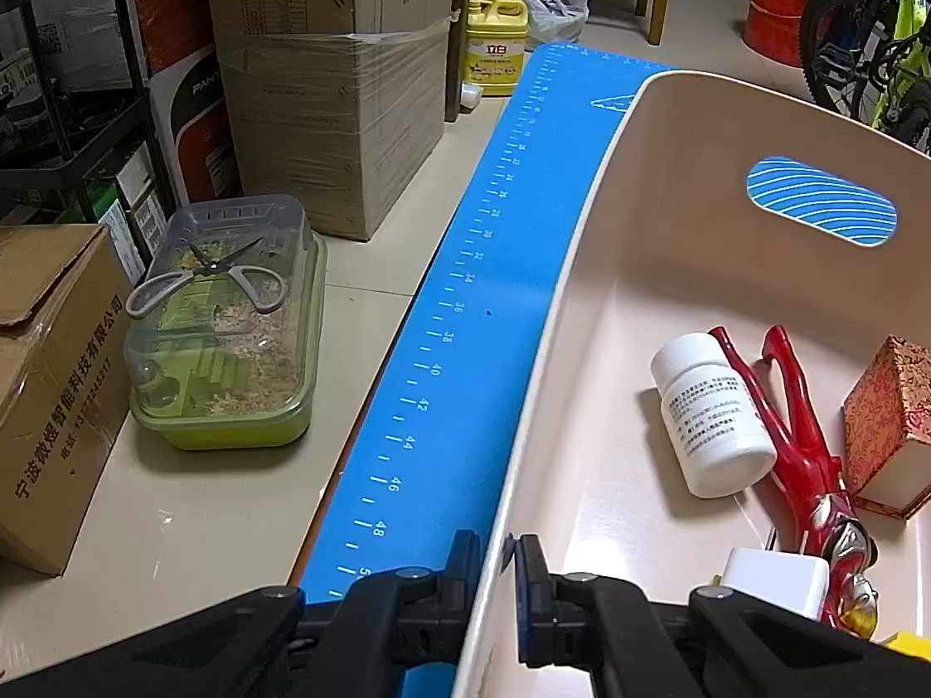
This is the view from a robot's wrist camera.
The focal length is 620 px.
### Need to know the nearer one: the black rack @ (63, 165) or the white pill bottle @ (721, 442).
white pill bottle

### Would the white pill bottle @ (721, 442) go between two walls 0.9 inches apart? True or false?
False

